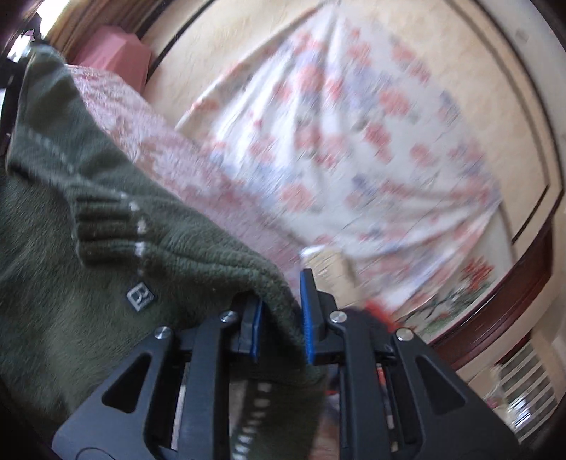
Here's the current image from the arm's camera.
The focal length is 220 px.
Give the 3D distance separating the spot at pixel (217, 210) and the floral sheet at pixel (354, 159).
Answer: about 52.5 centimetres
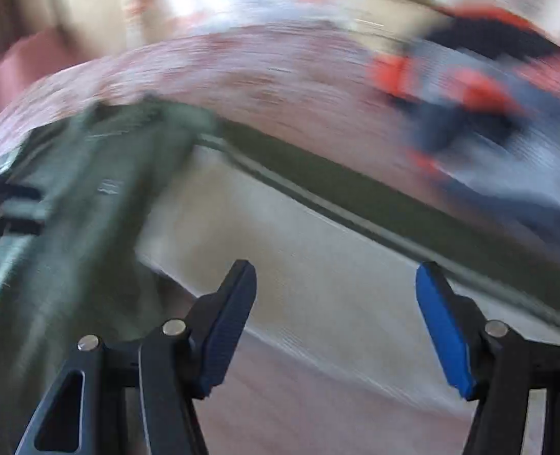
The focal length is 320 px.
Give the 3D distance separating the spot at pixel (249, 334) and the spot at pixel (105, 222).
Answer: about 16.3 centimetres
